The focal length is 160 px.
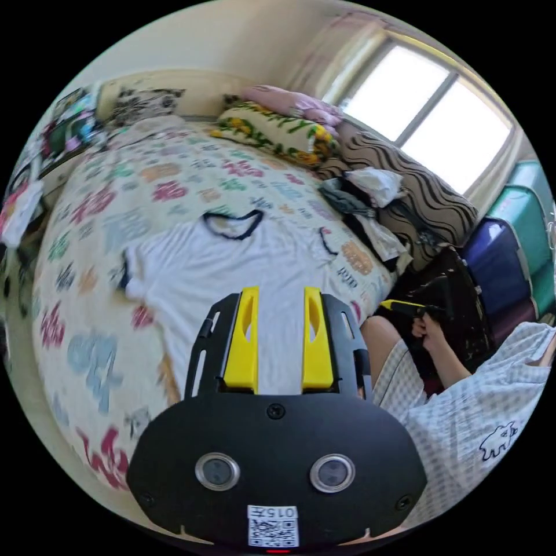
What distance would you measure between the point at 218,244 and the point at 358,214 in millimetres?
664

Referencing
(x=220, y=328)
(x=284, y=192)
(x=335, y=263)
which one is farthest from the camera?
(x=284, y=192)

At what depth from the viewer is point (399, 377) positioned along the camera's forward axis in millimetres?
294

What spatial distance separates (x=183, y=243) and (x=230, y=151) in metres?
0.71

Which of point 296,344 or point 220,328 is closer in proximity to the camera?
point 220,328

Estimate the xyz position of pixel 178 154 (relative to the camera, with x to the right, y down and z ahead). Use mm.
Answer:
(-466, -588, 510)

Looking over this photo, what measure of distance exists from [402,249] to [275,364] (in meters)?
0.78

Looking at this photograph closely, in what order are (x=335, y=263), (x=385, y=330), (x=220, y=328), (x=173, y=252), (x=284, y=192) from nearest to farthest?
(x=220, y=328)
(x=173, y=252)
(x=385, y=330)
(x=335, y=263)
(x=284, y=192)

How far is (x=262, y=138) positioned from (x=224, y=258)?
997mm

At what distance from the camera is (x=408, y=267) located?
765mm

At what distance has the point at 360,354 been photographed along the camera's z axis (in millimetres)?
71

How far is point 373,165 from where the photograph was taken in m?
0.72

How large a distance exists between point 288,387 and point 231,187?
606mm

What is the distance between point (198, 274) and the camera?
309 mm

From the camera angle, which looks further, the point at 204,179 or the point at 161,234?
the point at 204,179

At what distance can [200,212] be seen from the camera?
391 mm

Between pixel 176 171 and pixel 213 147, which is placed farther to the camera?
pixel 213 147

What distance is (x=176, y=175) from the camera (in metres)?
0.43

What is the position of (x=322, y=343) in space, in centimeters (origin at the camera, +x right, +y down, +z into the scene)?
(2.1, 3.0, 7.6)

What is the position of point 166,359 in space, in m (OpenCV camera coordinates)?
(-0.191, 0.128, 0.214)

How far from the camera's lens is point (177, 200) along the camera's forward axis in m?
0.38

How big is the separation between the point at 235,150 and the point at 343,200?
64.3cm

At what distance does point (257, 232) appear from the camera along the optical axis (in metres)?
0.43
